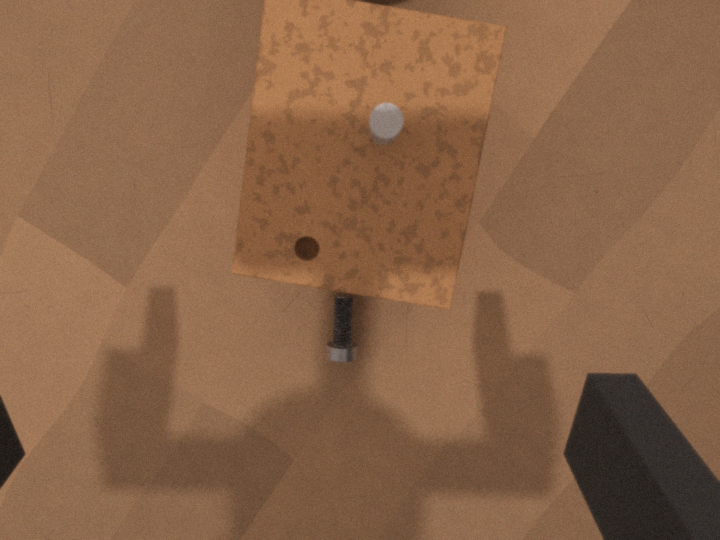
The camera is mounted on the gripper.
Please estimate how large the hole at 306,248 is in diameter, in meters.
0.007
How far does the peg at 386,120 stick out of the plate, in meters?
0.020
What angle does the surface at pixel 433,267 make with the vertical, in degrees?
90
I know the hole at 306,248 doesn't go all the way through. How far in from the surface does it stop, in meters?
0.006
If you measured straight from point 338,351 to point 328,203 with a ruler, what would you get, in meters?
0.075
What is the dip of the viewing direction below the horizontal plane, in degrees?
80
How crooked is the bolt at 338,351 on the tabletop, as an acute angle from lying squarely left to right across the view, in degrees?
88
